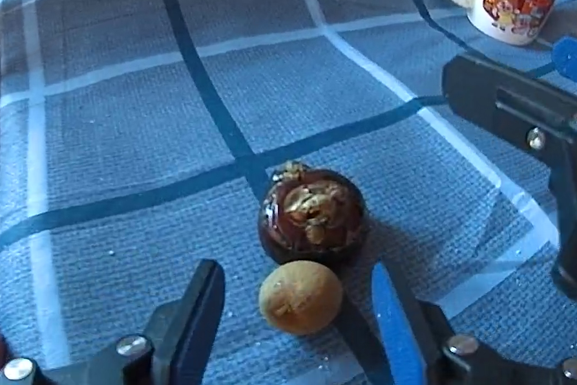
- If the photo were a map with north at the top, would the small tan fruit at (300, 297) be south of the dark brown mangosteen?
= yes
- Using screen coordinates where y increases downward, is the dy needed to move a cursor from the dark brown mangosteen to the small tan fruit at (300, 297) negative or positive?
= positive
